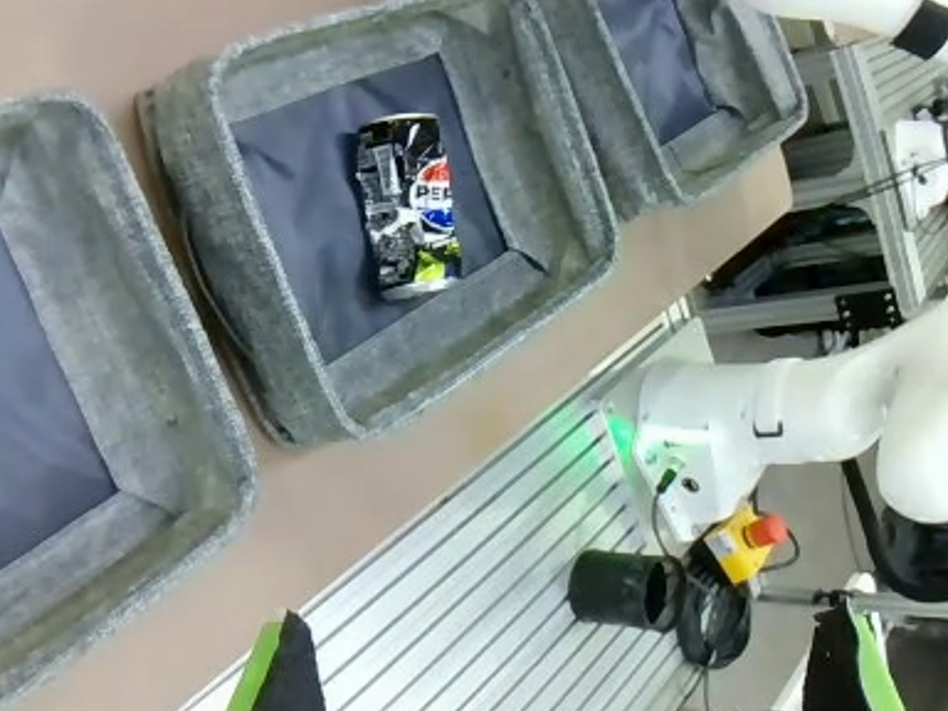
the dark can - width:
5.6 cm.
approx. length of the dark can:
11.4 cm.
